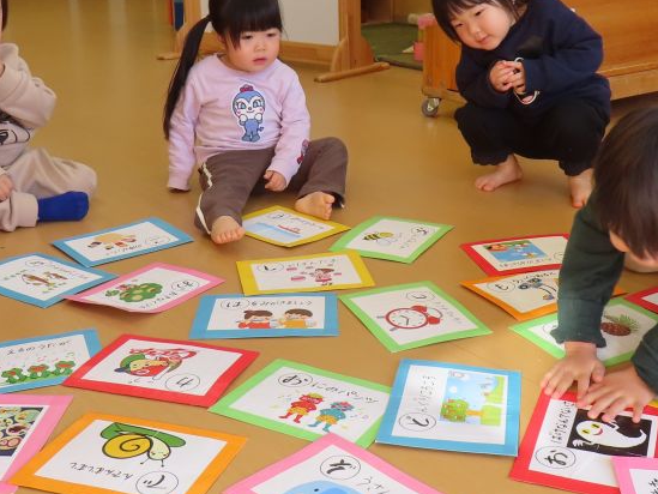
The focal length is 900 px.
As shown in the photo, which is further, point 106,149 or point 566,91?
point 106,149

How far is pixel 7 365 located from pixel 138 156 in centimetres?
127

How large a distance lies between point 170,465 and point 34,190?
3.99ft

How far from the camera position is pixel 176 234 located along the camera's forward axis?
2.00 m

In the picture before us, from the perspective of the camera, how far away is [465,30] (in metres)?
2.01

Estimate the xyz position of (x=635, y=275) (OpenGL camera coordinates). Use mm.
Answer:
(591, -53, -1765)

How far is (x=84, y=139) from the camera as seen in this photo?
280cm

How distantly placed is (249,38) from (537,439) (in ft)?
4.04

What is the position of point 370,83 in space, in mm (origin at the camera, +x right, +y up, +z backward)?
(167, 654, -3561)

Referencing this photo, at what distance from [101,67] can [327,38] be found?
1.04 m

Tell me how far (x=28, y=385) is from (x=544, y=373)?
79cm

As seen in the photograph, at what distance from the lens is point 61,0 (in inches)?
267

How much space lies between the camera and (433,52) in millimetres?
2941

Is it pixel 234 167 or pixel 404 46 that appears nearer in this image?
pixel 234 167

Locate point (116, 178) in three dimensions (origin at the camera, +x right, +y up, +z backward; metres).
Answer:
(-0.58, 0.19, -2.42)

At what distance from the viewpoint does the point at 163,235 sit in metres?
1.99

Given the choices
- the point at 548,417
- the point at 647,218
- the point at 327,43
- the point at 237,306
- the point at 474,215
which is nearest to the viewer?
the point at 647,218

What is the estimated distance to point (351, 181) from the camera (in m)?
2.36

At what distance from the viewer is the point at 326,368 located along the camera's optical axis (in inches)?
55.9

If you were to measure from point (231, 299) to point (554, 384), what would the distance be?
611 mm

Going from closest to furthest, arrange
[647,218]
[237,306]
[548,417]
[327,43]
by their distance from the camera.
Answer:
[647,218] < [548,417] < [237,306] < [327,43]

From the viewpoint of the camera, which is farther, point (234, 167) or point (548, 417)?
point (234, 167)

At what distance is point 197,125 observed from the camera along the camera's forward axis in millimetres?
2262
